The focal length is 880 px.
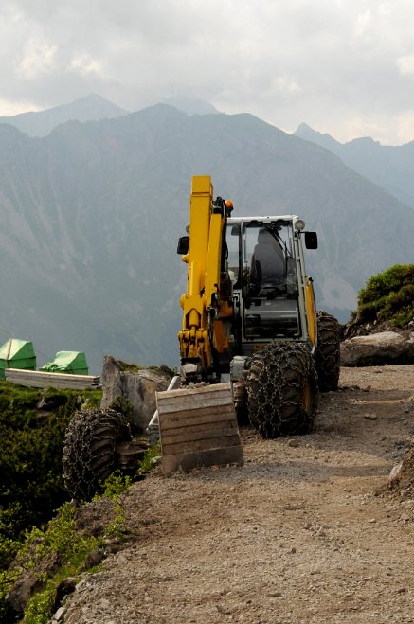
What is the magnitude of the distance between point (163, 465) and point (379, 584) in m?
4.84

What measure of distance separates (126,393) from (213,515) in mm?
10445

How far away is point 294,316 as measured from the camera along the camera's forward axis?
574 inches

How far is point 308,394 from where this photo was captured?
12340 millimetres

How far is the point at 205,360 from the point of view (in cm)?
1234

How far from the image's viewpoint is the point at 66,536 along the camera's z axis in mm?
8790

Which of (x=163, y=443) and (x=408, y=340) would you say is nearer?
(x=163, y=443)

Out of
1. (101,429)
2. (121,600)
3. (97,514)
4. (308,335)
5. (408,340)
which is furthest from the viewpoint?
(408,340)

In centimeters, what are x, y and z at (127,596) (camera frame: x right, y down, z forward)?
(-57, 205, 631)

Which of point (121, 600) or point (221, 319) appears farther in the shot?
point (221, 319)

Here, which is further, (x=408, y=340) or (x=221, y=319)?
(x=408, y=340)

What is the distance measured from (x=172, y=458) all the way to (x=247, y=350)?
4467 millimetres

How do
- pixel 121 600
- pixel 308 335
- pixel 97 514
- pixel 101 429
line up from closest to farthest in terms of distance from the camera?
pixel 121 600 < pixel 97 514 < pixel 101 429 < pixel 308 335

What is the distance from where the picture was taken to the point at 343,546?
6911 mm

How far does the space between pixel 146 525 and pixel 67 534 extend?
1149 millimetres

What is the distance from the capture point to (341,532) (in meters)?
7.35

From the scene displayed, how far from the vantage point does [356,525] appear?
7.53 metres

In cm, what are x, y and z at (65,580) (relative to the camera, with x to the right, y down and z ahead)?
(-113, 215, 699)

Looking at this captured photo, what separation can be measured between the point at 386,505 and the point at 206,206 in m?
5.96

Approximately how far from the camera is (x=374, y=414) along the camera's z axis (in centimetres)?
1420

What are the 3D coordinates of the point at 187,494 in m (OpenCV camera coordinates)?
(-0.21, 1.93, 9.24)

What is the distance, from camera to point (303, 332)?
14.4m

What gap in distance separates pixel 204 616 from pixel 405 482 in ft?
10.2
